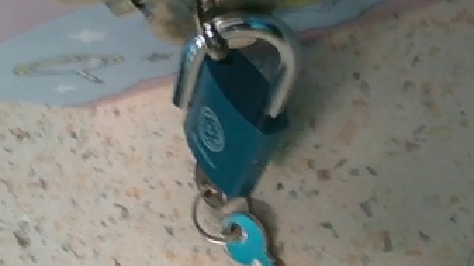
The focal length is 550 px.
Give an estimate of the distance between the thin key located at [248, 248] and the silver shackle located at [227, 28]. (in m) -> Just about 0.058 meters.
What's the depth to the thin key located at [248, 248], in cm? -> 13.4 centimeters or so.
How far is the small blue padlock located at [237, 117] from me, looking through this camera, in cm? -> Close to 10.6 centimeters.
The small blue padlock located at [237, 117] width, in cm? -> Approximately 2.4 centimeters.
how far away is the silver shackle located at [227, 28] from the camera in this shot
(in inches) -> The depth is 3.7 inches.
